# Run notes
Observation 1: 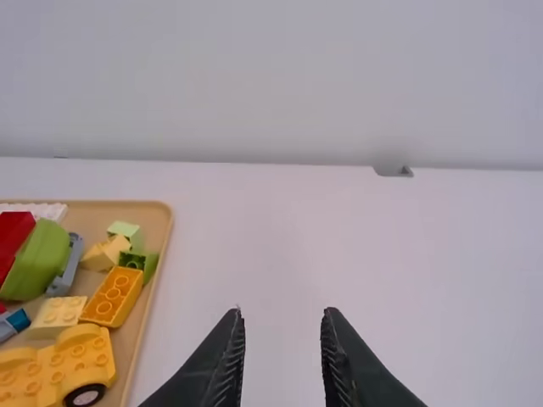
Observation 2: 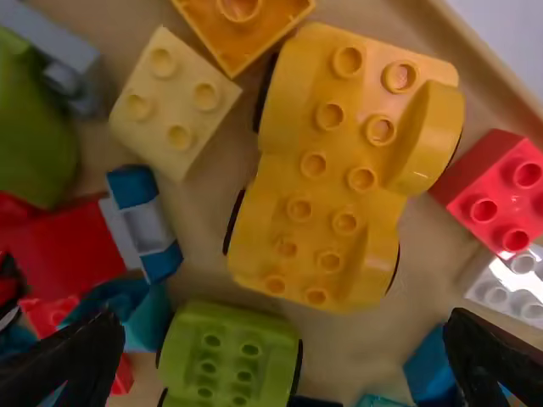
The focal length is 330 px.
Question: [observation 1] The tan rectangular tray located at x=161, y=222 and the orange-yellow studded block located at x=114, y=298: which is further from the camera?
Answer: the tan rectangular tray

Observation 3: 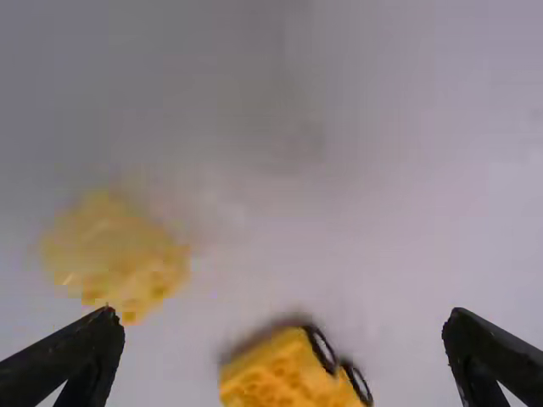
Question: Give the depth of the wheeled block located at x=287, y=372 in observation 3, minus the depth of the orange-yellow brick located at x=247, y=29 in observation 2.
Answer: 7 cm

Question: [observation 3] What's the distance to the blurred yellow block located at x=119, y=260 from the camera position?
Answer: 12 cm

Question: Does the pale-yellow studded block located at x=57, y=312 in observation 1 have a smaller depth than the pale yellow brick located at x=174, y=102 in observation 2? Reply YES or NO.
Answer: NO

